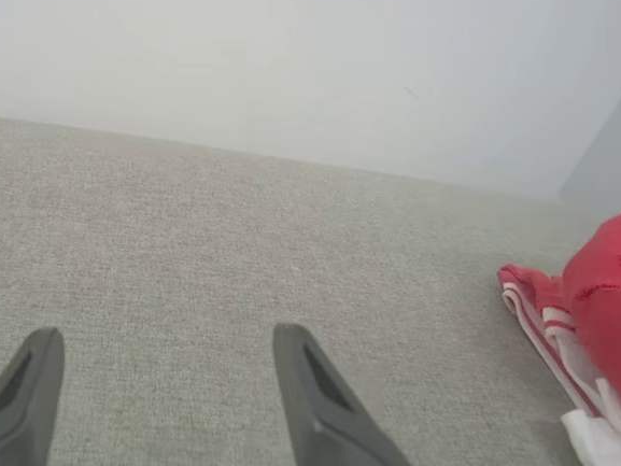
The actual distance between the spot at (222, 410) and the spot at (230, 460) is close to 0.8 inches.
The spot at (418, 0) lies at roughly 23.8 inches from the camera.
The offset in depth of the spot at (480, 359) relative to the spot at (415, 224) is -4.0 inches.
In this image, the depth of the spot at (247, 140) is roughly 24.8 inches.
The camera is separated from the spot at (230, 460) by 6.8 inches.
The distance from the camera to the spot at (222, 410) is 7.3 inches.
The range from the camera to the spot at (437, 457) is 8.0 inches.
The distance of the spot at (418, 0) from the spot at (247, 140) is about 8.7 inches.
